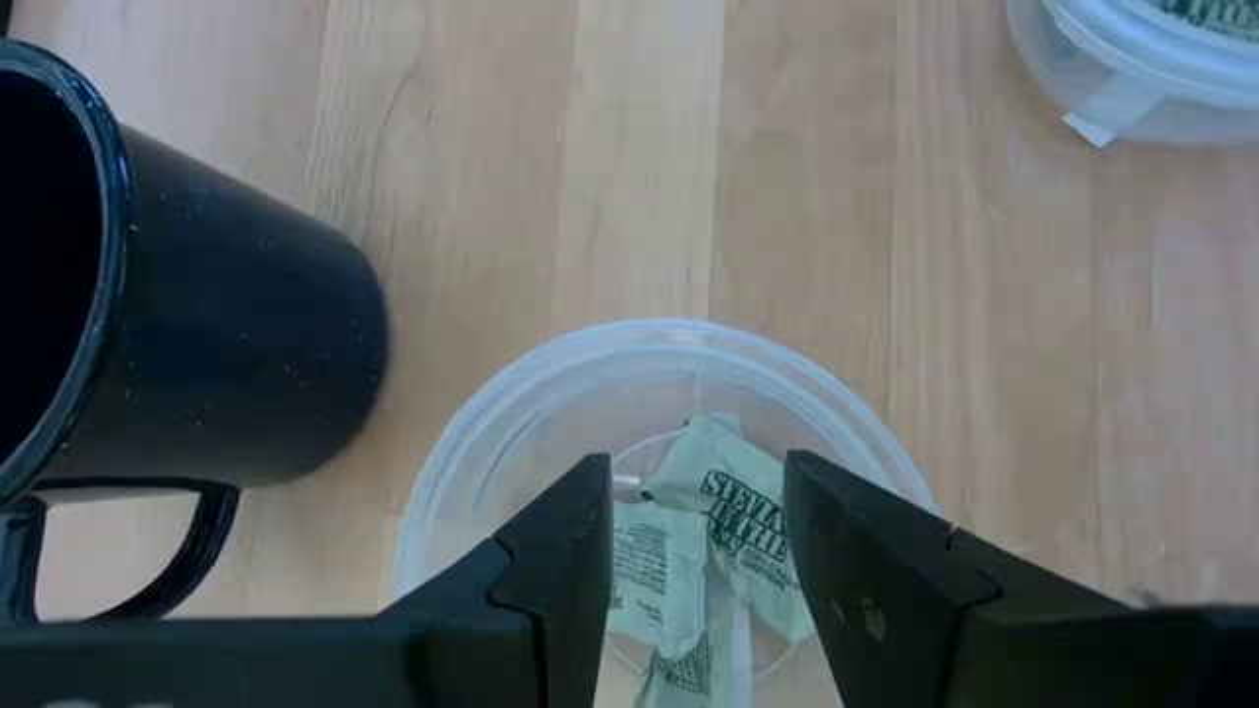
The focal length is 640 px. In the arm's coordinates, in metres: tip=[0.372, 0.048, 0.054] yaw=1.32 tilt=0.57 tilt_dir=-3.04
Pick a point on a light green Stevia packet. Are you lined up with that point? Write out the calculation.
Light green Stevia packet: at (719, 478)
Going straight down, the gripper lands at: (721, 475)
Error right in the picture ≈ -0.001 m
Error up in the picture ≈ 0.000 m
Picture right, in the arm's axes = (cos(yaw), sin(yaw)) = (cos(1.32), sin(1.32)) = (0.248, 0.969)
Picture up, in the arm's axes = (-sin(yaw), cos(yaw)) = (-0.969, 0.248)
Move = error right × picture right + error up × picture up = -0.001 × (0.248, 0.969) + 0.000 × (-0.969, 0.248) = (0.000, -0.001) m
New position = tip + move = (0.372, 0.048) + (0.000, -0.001) = (0.372, 0.047) m
Length of the move = √(0.000² + (-0.001)²) = 0.001 m
Lined up (within 0.02 m)? 0.001 < 0.02, so yes
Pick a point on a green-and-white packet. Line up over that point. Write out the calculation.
Green-and-white packet: at (658, 533)
Going straight down, the gripper lands at: (721, 475)
Error right in the picture ≈ -0.015 m
Error up in the picture ≈ -0.014 m
Picture right, in the arm's axes = (cos(yaw), sin(yaw)) = (cos(1.32), sin(1.32)) = (0.248, 0.969)
Picture up, in the arm's axes = (-sin(yaw), cos(yaw)) = (-0.969, 0.248)
Move = error right × picture right + error up × picture up = -0.015 × (0.248, 0.969) + (-0.014) × (-0.969, 0.248) = (0.010, -0.018) m
New position = tip + move = (0.372, 0.048) + (0.010, -0.018) = (0.382, 0.030) m
Length of the move = √(0.010² + (-0.018)²) = 0.021 m
Lined up already (within 0.02 m)? 0.021 ≥ 0.02, so no
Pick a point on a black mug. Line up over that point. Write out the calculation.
Black mug: at (193, 345)
Going straight down, the gripper lands at: (721, 475)
Error right in the picture ≈ -0.104 m
Error up in the picture ≈ 0.027 m
Picture right, in the arm's axes = (cos(yaw), sin(yaw)) = (cos(1.32), sin(1.32)) = (0.248, 0.969)
Picture up, in the arm's axes = (-sin(yaw), cos(yaw)) = (-0.969, 0.248)
Move = error right × picture right + error up × picture up = -0.104 × (0.248, 0.969) + 0.027 × (-0.969, 0.248) = (-0.052, -0.094) m
New position = tip + move = (0.372, 0.048) + (-0.052, -0.094) = (0.320, -0.046) m
Length of the move = √((-0.052)² + (-0.094)²) = 0.107 m
Lined up already (within 0.02 m)? 0.107 ≥ 0.02, so no
